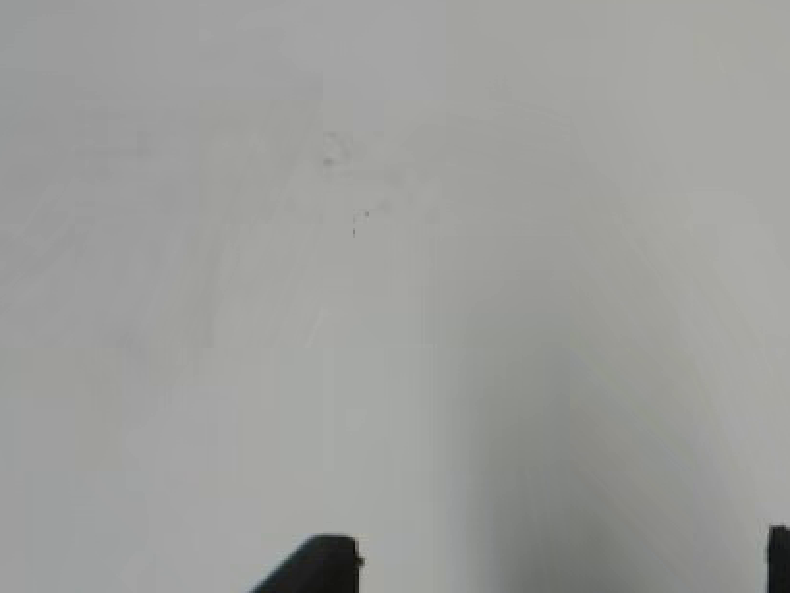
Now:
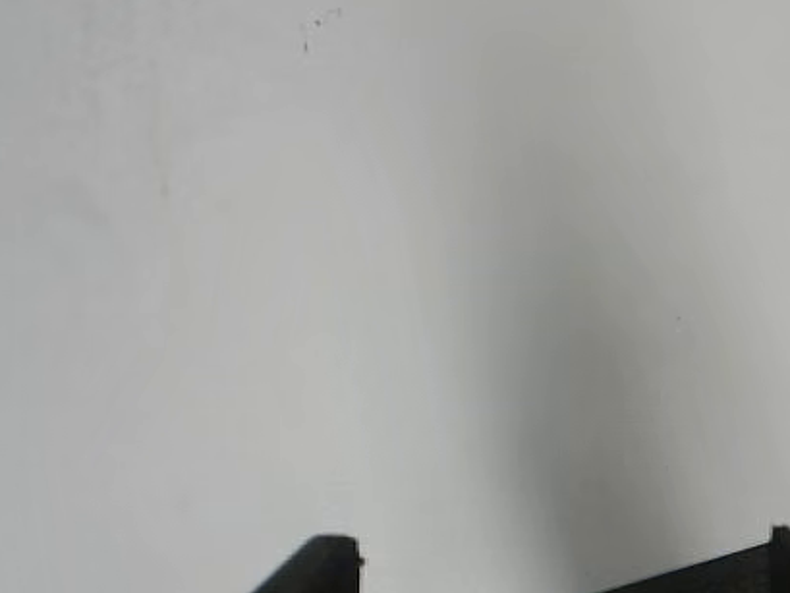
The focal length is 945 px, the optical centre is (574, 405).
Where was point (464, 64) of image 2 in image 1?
[485, 253]
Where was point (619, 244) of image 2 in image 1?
[610, 413]
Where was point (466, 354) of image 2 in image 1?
[460, 502]
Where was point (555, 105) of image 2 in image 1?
[561, 291]
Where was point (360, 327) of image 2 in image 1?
[364, 470]
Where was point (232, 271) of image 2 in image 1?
[254, 412]
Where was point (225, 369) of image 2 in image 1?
[232, 501]
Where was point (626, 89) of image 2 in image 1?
[625, 283]
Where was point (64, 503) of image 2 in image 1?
out of view
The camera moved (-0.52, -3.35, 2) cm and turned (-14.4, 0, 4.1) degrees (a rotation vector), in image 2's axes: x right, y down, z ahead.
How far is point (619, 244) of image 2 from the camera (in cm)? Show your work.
In image 1: (610, 413)
Lens distortion: small
With the camera's turn undone = (610, 413) rotated by (14.4, 0, -4.1) degrees = (603, 168)
Shift in y = 168 - 244 = -76 px
Pixels from centre = 168 - 405 = -237 px
Depth = (focal length * move down - pixels from centre * move ahead) / shift = (945 * (-3.35) - (-237) * 2) / (-76) = (-3165.75 - (-474)) / (-76) = -2691.75 / (-76) = 35.4 cm
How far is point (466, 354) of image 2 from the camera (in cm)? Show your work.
In image 1: (460, 502)
Lens distortion: small
With the camera's turn undone = (460, 502) rotated by (14.4, 0, -4.1) degrees = (458, 271)
Shift in y = 271 - 354 = -83 px
Pixels from centre = 271 - 405 = -134 px
Depth = (focal length * move down - pixels from centre * move ahead) / shift = (945 * (-3.35) - (-134) * 2) / (-83) = (-3165.75 - (-268)) / (-83) = -2897.75 / (-83) = 34.9 cm
